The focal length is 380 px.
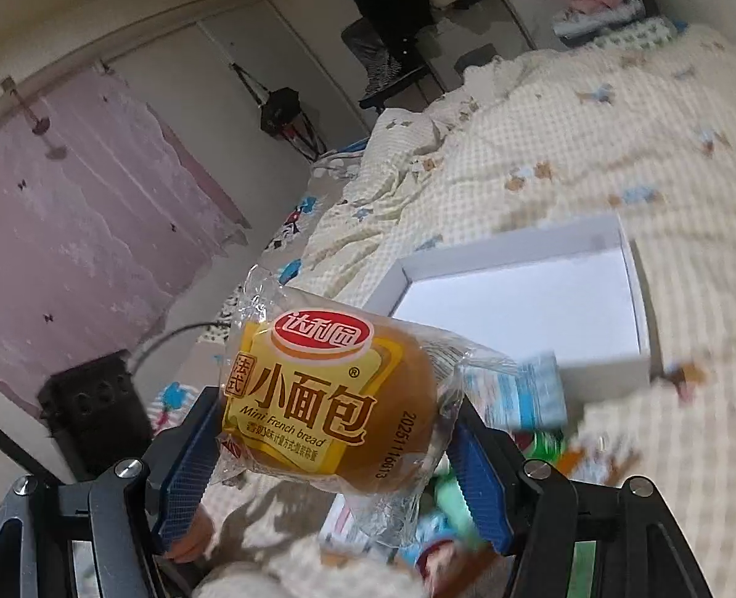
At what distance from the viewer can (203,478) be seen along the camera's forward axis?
0.279 ft

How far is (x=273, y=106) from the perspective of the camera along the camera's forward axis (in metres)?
2.050

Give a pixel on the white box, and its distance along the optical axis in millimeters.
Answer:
(519, 304), 341 millimeters

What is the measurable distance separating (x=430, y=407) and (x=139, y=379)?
1.611 meters

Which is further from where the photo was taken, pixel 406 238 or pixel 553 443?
pixel 406 238

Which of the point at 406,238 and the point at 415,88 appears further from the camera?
the point at 415,88

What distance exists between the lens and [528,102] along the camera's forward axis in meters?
0.552

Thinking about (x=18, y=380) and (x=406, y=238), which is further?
(x=18, y=380)

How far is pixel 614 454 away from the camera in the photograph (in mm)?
175

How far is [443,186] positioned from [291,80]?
7.614ft

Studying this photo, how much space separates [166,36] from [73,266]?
1.452m

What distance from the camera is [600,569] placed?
0.180ft

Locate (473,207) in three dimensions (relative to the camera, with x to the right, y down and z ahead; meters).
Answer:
(0.155, -0.131, 0.527)

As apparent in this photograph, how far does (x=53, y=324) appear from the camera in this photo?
1096 millimetres

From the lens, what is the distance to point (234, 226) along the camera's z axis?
1.850 m

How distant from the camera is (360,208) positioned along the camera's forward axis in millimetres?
830

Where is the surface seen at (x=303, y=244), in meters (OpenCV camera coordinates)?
(-0.214, -0.182, 1.251)

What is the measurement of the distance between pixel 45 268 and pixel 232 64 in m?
1.667
